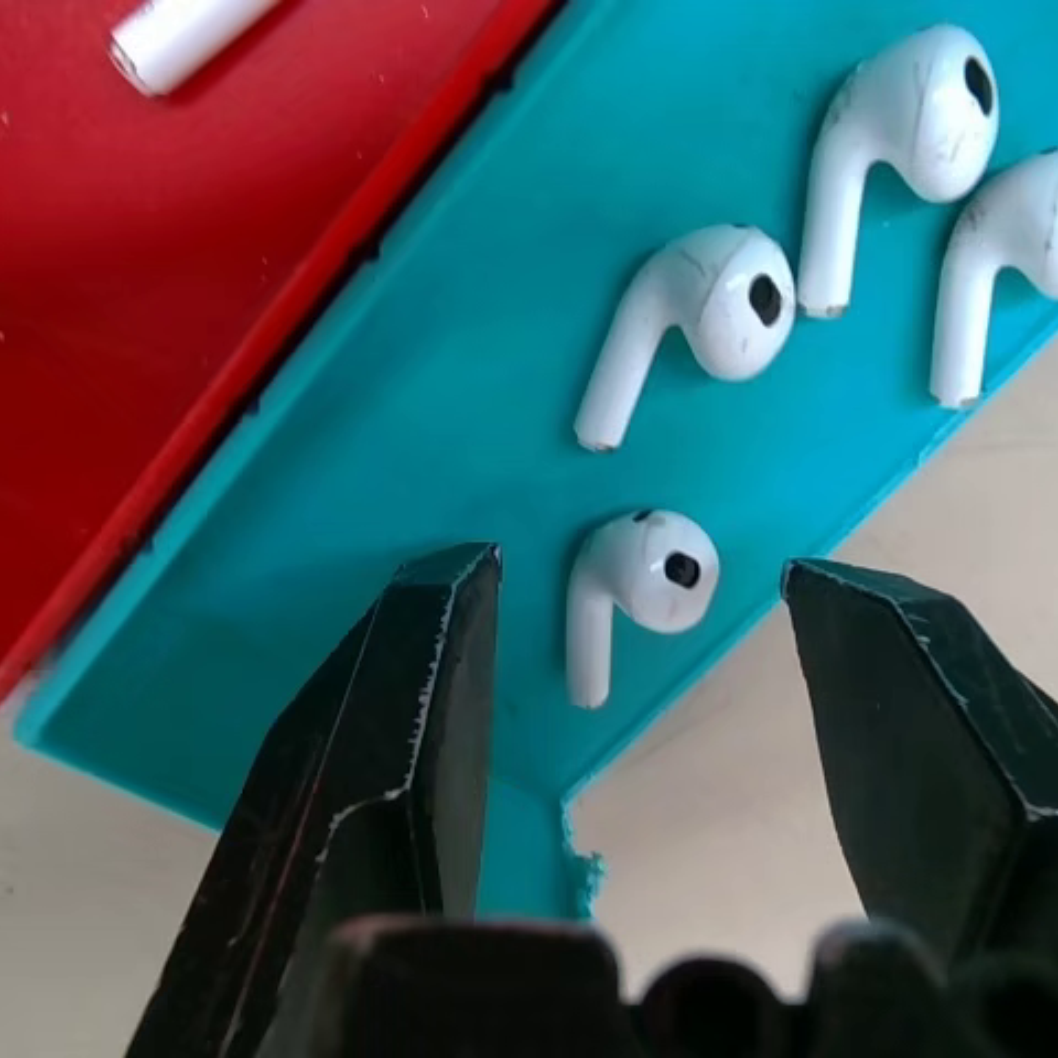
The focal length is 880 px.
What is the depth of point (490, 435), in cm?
10.1
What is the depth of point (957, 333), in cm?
10.3
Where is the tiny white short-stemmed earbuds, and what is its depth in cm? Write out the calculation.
Pixel: (642, 583)
Edge pixels: (564, 645), (702, 529)
Span in pixels = sqrt((702 - 564)^2 + (645 - 529)^2) = 180 px
Physical span ≈ 2.3 cm
Distance from the camera = focal length * physical span / span in pixels = 880 * 2.3 / 180 = 11.2 cm
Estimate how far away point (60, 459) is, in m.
0.092
